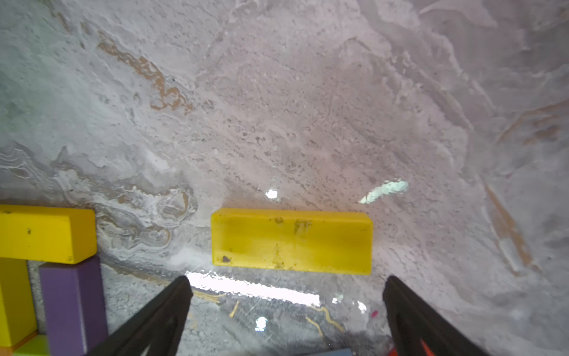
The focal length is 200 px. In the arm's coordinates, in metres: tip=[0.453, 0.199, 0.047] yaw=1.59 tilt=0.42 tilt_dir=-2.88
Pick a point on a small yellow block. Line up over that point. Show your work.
Small yellow block: at (292, 241)
Where the gripper would land: (289, 269)
Error right in the picture: about 0.001 m
Error up in the picture: about 0.015 m
Picture right, in the arm's axes = (cos(yaw), sin(yaw)) = (cos(1.59), sin(1.59)) = (-0.019, 1.000)
Picture up, in the arm's axes = (-sin(yaw), cos(yaw)) = (-1.000, -0.019)
Move = error right * picture right + error up * picture up = 0.001 * (-0.019, 1.000) + 0.015 * (-1.000, -0.019) = (-0.015, 0.001) m
Goal = tip + move = (0.453, 0.199) + (-0.015, 0.001) = (0.438, 0.200) m
Distance to move = sqrt((-0.015)^2 + 0.001^2) = 0.015 m
Lined up already (within 0.02 m)? 0.015 < 0.02, so yes
